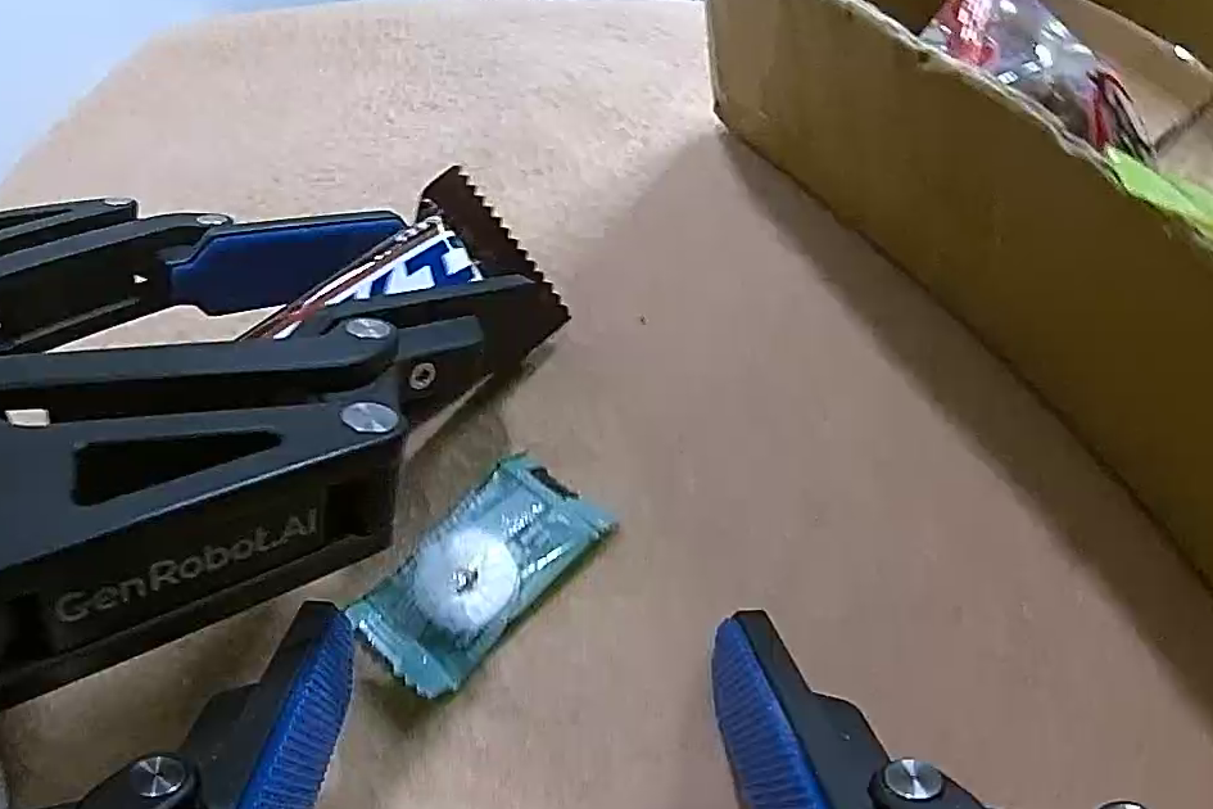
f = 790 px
The cardboard box at (x=944, y=170), compared to the packet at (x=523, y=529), appears on the right side in the image.
Vertical direction in the photo, the cardboard box at (x=944, y=170) to the packet: down.
